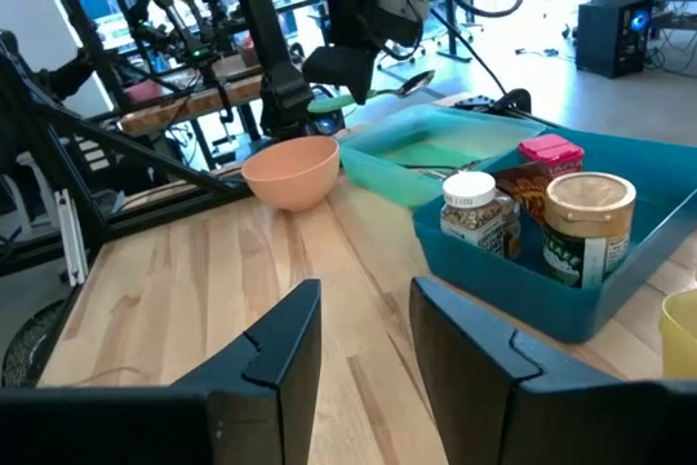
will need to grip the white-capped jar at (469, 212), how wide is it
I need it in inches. 2.0
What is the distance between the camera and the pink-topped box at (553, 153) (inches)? 17.0
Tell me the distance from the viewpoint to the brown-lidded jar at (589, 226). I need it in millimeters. 299
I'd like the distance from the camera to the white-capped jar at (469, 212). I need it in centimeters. 36.4
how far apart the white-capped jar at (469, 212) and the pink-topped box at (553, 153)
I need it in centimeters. 14.4
